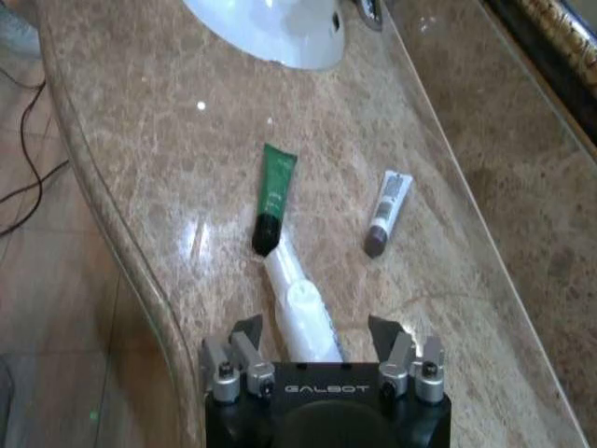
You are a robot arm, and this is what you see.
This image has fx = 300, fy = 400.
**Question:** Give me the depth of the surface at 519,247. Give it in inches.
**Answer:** About 14.7 in

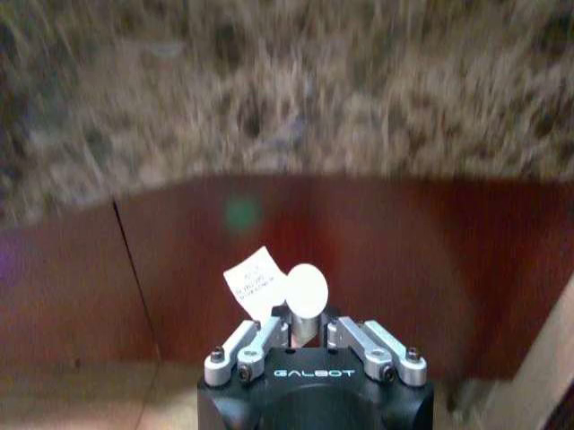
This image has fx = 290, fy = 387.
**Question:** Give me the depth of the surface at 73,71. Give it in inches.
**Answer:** About 11.2 in

